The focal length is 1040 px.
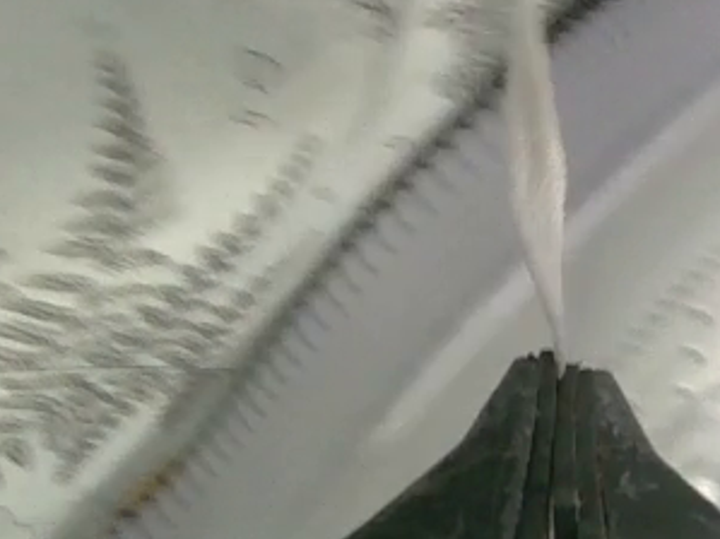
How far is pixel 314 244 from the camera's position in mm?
182

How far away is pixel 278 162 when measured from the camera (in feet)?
0.502

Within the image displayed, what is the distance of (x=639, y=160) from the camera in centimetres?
16.4

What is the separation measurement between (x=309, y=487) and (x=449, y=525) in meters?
0.107

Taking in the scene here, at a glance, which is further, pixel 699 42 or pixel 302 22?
pixel 699 42

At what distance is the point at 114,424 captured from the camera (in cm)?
18.5

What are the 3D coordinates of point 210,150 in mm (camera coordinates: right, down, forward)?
(-18, -15, 139)

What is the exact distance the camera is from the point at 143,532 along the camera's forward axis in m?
0.219

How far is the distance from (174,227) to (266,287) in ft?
0.116

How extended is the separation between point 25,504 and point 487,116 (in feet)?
0.328

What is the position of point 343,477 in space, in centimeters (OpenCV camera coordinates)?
(-0.2, 3.6, 18.3)

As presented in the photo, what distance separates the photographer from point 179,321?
17.1 cm

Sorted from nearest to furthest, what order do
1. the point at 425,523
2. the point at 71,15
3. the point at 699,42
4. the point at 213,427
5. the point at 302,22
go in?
the point at 425,523 < the point at 71,15 < the point at 302,22 < the point at 699,42 < the point at 213,427

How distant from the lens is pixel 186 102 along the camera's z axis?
0.129 meters

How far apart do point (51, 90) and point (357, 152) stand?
0.198ft

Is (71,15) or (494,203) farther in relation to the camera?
(494,203)

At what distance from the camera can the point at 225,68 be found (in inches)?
5.04
